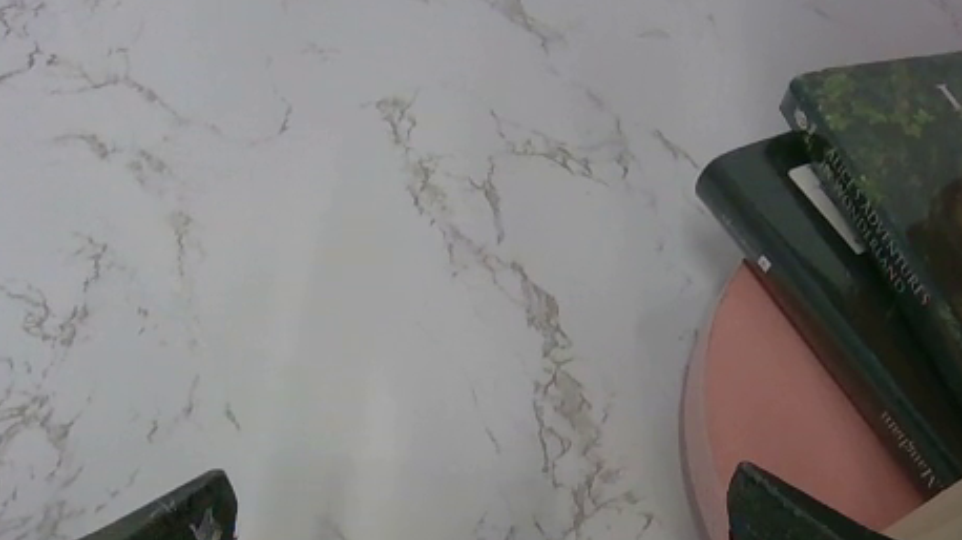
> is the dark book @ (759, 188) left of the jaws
no
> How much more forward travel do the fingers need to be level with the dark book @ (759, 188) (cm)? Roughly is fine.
11 centimeters
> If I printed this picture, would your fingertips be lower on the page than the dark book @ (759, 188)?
yes
